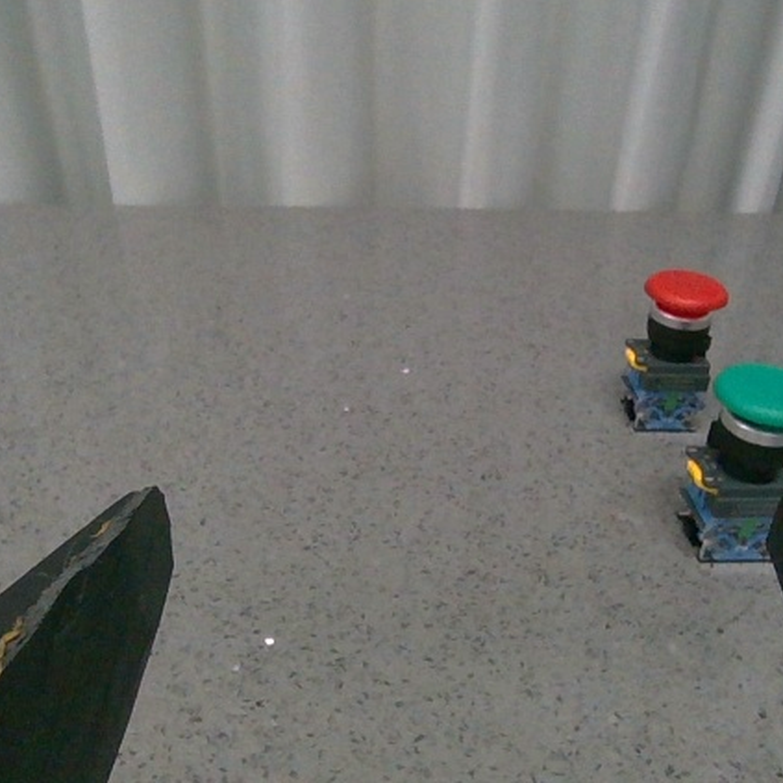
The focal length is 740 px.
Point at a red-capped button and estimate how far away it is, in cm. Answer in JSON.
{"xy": [682, 293], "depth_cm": 34.5}
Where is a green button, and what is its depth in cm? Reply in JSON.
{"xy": [765, 395], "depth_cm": 27.1}
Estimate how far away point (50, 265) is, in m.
0.563
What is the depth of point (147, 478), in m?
0.341
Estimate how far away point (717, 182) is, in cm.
68.2
